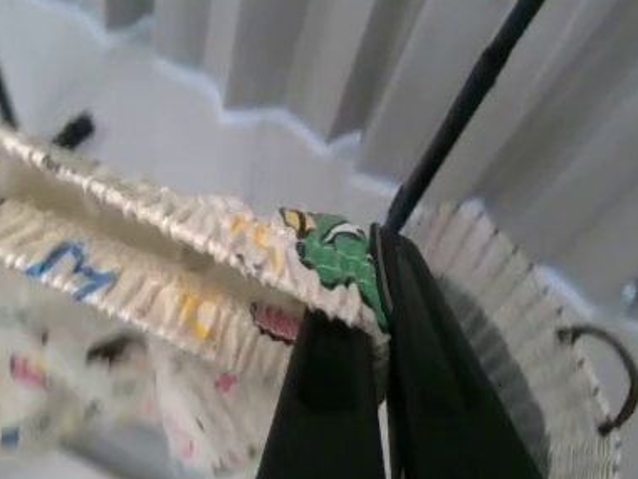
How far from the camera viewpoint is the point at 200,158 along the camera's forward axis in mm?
1317

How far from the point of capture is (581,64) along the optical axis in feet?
3.281

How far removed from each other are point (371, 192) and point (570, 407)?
77.0 cm

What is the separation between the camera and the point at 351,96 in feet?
4.290

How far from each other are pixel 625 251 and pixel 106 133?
125.0 centimetres

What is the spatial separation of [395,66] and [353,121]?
24.0cm

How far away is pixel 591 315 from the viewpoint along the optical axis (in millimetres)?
1373

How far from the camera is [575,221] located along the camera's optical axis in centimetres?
126.2

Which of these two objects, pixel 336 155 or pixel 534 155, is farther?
pixel 336 155

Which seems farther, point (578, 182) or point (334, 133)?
point (334, 133)

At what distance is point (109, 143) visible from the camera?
1.273 metres

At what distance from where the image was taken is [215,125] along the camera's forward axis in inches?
54.59

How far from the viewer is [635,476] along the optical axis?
1146 millimetres

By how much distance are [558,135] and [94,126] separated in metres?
1.042

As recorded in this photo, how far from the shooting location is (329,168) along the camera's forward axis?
140.2 cm

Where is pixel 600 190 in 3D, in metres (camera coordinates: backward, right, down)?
(-1.178, 0.615, -0.106)

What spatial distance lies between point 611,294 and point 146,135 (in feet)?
4.021

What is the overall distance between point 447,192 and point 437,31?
408mm

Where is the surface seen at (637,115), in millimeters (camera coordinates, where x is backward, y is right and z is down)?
(-1023, 604, -235)

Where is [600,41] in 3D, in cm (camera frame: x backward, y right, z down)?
(-95.8, 49.7, -34.9)

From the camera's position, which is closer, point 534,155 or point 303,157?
point 534,155
